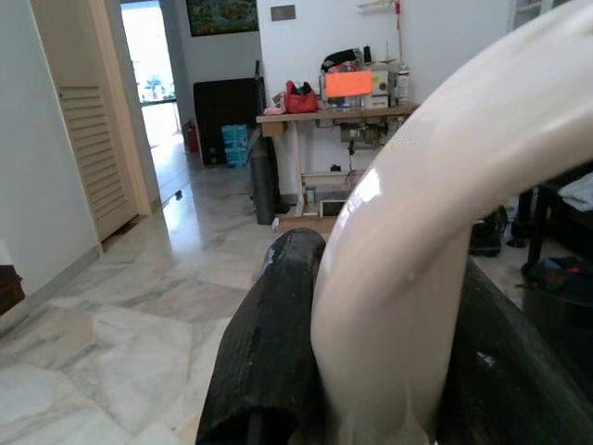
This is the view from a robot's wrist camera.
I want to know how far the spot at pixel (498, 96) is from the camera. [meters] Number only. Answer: 0.057
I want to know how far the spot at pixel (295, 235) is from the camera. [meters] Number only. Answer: 0.089
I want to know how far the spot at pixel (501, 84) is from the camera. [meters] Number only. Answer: 0.058
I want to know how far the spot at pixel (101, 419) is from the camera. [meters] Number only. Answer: 1.068
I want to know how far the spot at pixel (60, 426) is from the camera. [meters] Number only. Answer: 1.060
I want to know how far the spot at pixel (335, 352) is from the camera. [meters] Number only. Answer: 0.057
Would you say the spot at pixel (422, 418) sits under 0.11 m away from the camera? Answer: Yep.
